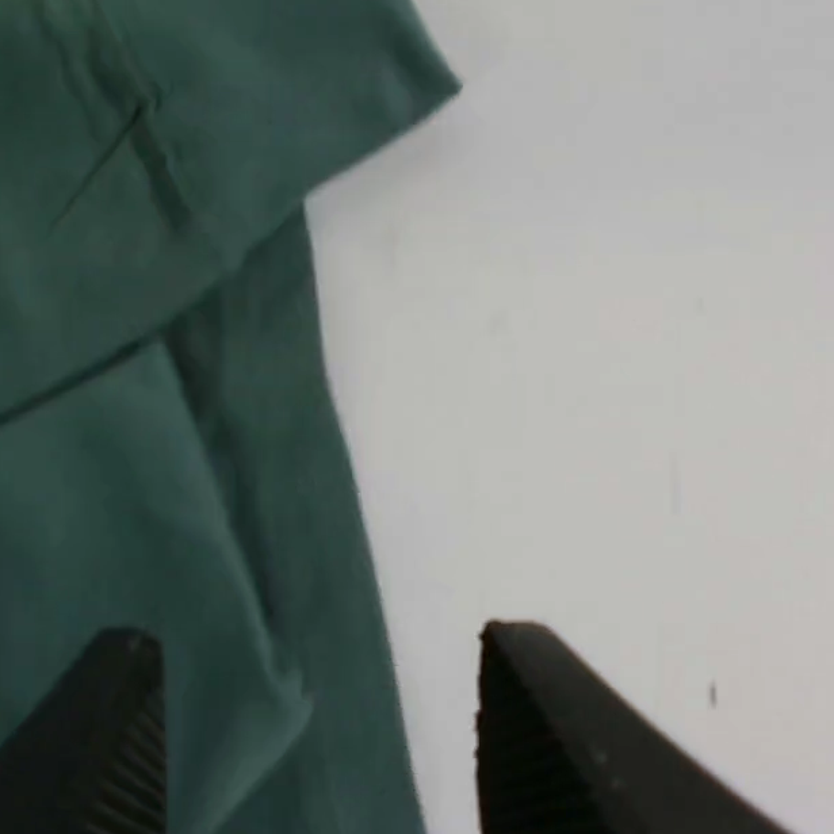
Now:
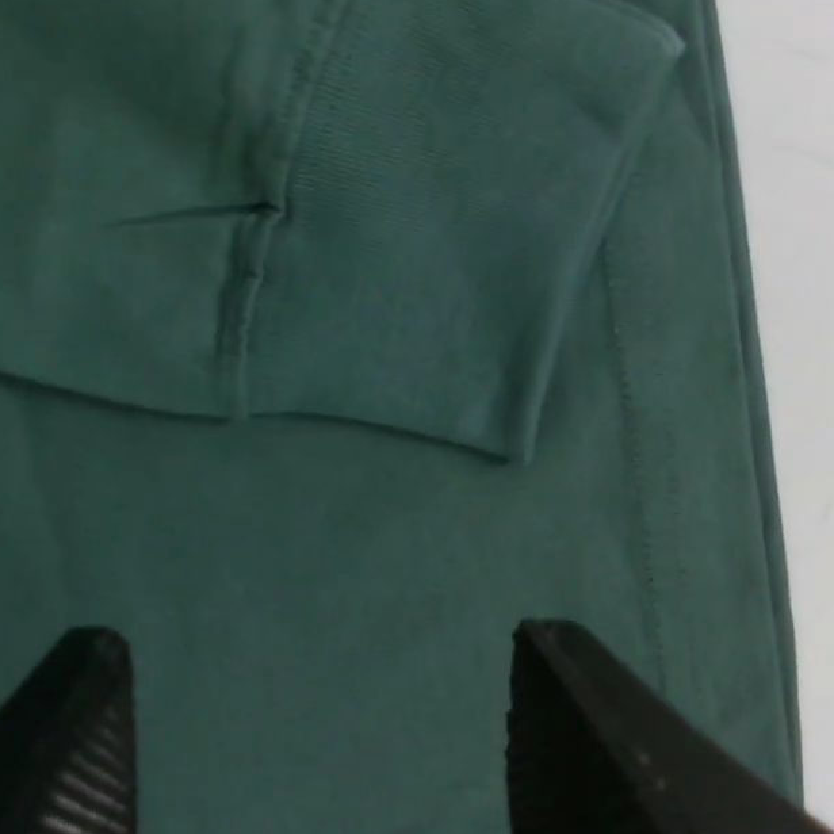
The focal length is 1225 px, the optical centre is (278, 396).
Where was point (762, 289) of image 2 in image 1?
out of view
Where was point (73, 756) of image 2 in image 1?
on the gripper
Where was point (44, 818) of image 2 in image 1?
on the gripper
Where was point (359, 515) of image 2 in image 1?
out of view
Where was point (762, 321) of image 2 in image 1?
out of view
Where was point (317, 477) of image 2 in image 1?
out of view
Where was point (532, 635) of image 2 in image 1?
on the gripper
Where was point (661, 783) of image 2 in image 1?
on the gripper
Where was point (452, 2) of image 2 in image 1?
out of view
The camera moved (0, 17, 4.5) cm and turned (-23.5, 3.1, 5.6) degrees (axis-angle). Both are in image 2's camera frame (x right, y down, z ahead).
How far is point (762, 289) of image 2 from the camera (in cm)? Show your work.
In image 1: out of view, so can't triangulate
Estimated depth ≈ 22.7 cm
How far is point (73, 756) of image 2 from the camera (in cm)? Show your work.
In image 1: it moves with the camera, so can't triangulate
Estimated depth ≈ 9.3 cm
